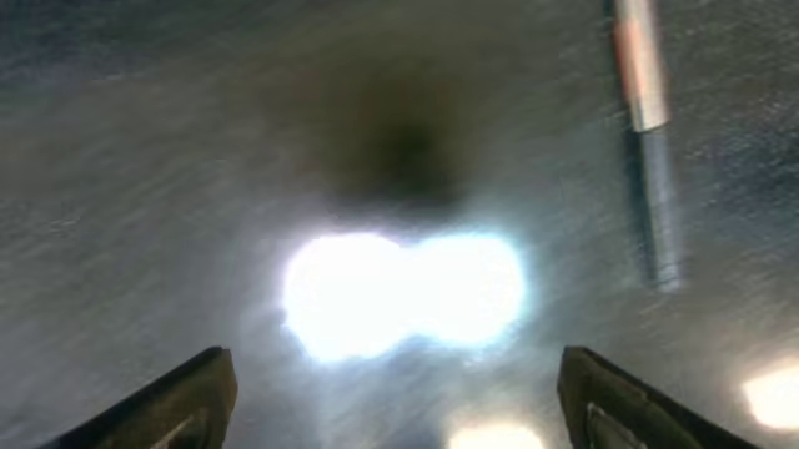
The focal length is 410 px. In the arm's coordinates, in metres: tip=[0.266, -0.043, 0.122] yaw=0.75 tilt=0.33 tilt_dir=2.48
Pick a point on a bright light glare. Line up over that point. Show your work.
Bright light glare: pixel (772, 391)
Spot straight below the gripper: (413, 248)
Offset right in the image ≈ 0.194 m
Offset up in the image ≈ -0.072 m
Image right, in the arm's axes = (cos(yaw), sin(yaw)) = (cos(0.75), sin(0.75)) = (0.732, 0.682)
Image up, in the arm's axes = (-sin(yaw), cos(yaw)) = (-0.682, 0.732)
Move = offset right · image right + offset up · image up = 0.194 · (0.732, 0.682) + (-0.072) · (-0.682, 0.732) = (0.191, 0.080) m
Goal = tip + move = (0.266, -0.043) + (0.191, 0.080) = (0.457, 0.037) m
Distance to move = √(0.191² + 0.080²) = 0.207 m
Lined up before moving (within 0.02 m)? 0.207 ≥ 0.02, so no
